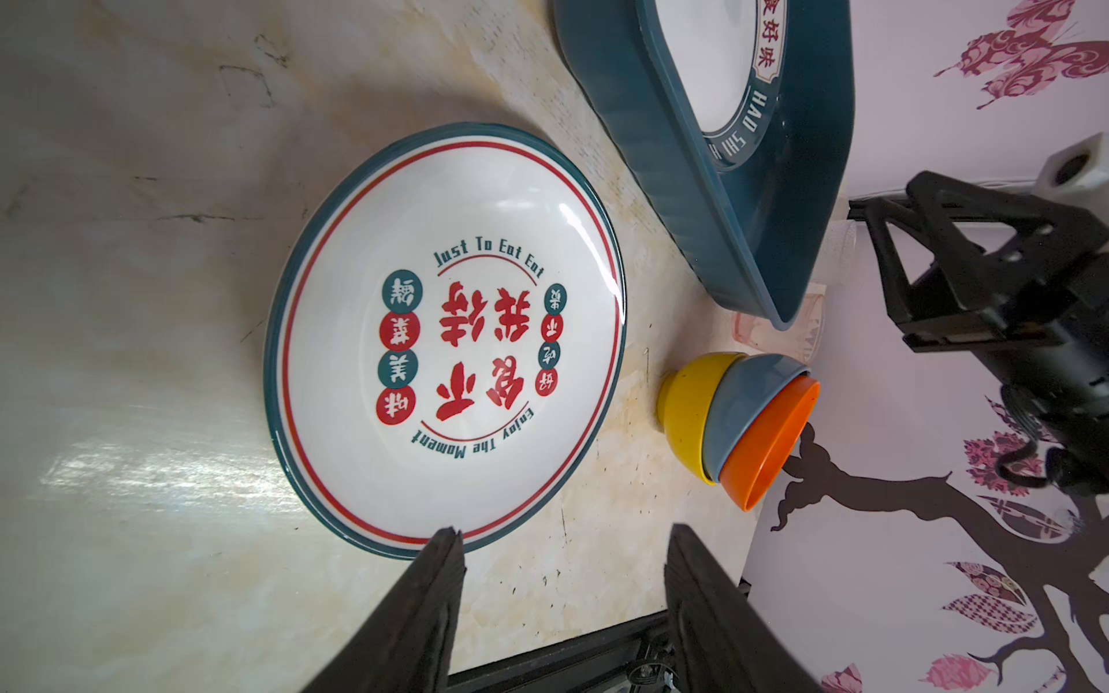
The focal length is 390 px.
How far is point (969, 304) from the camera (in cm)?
21.8
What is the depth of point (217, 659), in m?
0.154
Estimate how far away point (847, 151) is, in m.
0.407
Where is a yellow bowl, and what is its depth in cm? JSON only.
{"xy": [687, 391], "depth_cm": 32.2}
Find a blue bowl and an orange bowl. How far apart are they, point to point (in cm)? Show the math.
Blue bowl: at (756, 376), depth ≈ 29.2 cm
Orange bowl: at (760, 453), depth ≈ 27.1 cm
Difference across the image ≈ 4.9 cm
Depth difference = 29.2 - 27.1 = 2.1 cm
Distance = √(difference across the image² + depth difference²) = √(4.9² + 2.1²) = 5.3 cm
